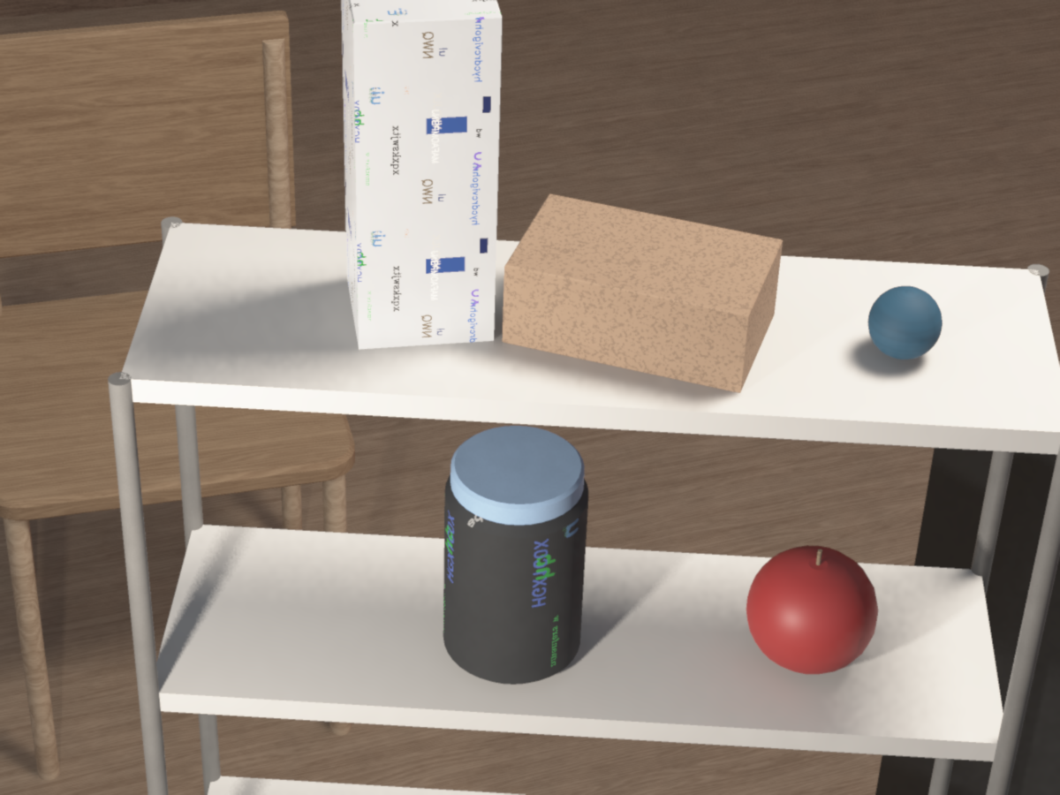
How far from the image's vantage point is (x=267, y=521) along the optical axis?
3413 mm

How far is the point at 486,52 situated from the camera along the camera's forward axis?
45.56 inches

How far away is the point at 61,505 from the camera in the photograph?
272.5 centimetres

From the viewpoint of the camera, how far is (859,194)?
165.33 inches

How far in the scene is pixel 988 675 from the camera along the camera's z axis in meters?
1.40

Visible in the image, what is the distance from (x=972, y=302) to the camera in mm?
1308

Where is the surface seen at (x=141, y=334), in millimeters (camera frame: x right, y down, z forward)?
(-210, -34, 1259)

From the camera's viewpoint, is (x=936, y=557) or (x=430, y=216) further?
(x=936, y=557)

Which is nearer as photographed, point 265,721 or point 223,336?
point 223,336

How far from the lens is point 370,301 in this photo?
1235 mm

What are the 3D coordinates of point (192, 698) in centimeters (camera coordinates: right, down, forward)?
(-19.8, 17.6, 136.2)

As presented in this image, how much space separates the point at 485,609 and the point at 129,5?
3.57 meters

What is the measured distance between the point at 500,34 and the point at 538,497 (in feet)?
0.91

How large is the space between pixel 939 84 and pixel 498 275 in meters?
3.37

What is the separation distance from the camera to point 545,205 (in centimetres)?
128.2

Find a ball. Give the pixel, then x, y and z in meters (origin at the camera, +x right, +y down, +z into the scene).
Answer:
[904, 322], at (0.199, -0.040, 1.235)

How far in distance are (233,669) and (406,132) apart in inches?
14.75

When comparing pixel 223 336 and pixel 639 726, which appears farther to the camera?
pixel 639 726
